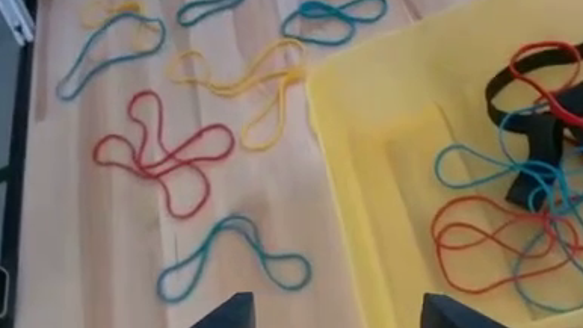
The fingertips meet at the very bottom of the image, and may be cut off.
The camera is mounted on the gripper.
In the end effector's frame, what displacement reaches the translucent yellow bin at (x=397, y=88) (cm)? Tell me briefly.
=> Head 5.2 cm right, 3.2 cm up and 23.7 cm forward.
